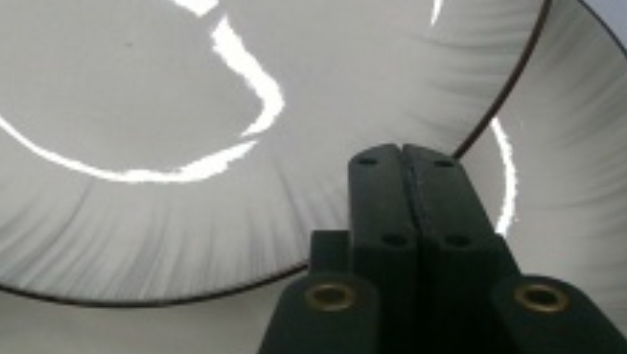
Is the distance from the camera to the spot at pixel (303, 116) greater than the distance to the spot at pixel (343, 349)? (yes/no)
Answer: Yes.
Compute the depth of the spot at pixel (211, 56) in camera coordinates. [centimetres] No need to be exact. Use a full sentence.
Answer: Seen from the camera, the spot at pixel (211, 56) lies at a depth of 16 centimetres.
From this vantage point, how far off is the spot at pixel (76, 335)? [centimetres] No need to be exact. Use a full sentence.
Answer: The picture puts the spot at pixel (76, 335) at a depth of 14 centimetres.
